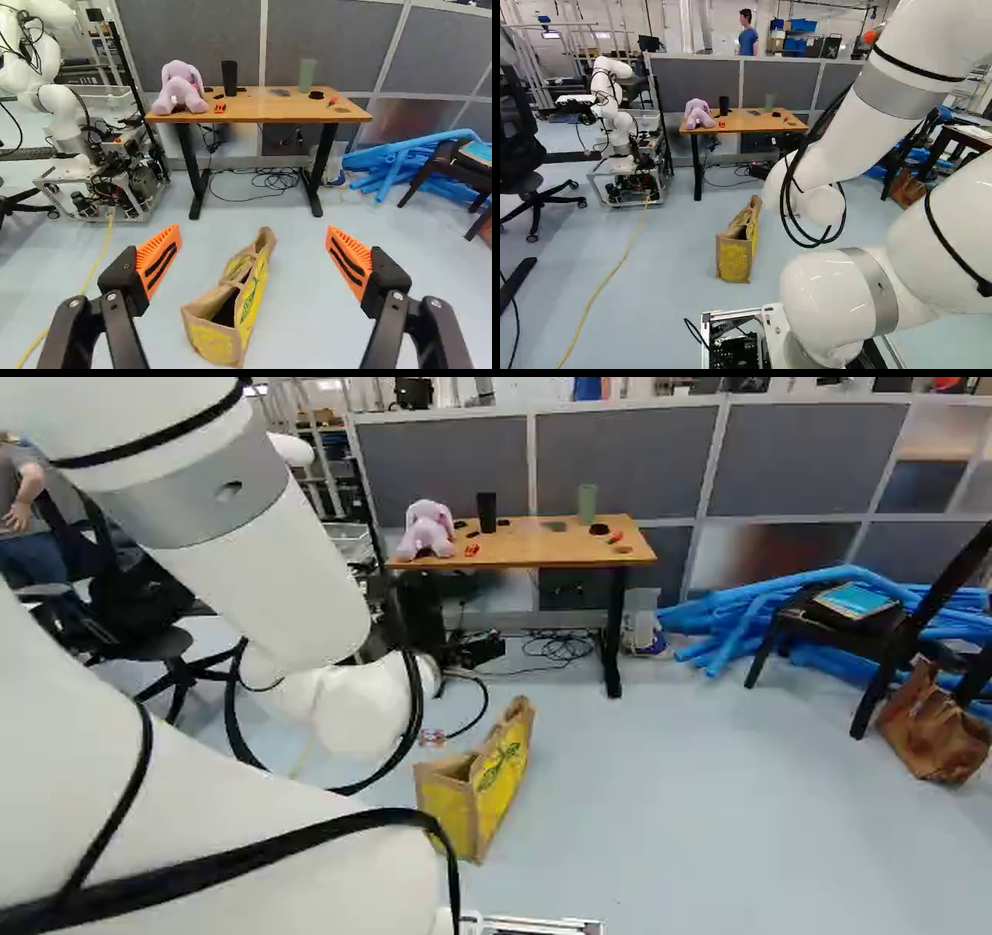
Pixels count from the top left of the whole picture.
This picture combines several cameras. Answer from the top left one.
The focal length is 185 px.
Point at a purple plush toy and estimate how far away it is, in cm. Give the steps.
Pixel: (179, 86)
Opposite edges: (176, 59), (179, 104)
Apparent span = √((179 - 176)² + (104 - 59)²) = 45 px
Real span ≈ 20.7 cm
Depth = focal length × real span / apparent span = 185 × 20.7 / 45 = 85.1 cm
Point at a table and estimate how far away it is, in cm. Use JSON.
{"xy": [269, 112], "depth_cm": 86.7}
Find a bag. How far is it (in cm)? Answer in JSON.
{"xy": [253, 300], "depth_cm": 74.4}
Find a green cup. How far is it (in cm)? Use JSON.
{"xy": [308, 74], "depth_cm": 113.6}
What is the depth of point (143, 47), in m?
1.179
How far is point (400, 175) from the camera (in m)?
1.503
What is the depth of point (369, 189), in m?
1.480
